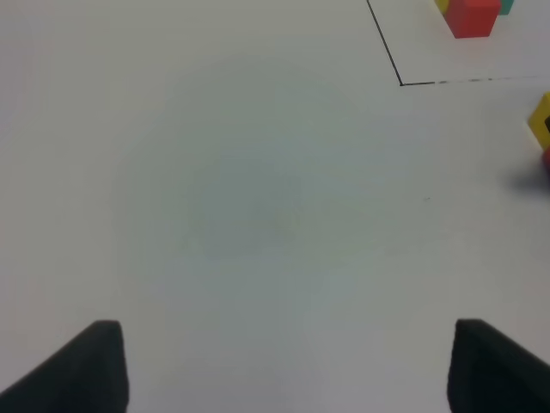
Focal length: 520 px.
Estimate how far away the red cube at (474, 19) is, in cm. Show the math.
Real span ≈ 5.6 cm
Endpoints: (445, 19), (496, 19)
Span in the image = 496 - 445 = 51 px
Depth = focal length * real span / span in the image = 520 * 5.6 / 51 = 57.1 cm
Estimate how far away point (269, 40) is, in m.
0.576
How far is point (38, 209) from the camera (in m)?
0.430
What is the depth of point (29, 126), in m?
0.487
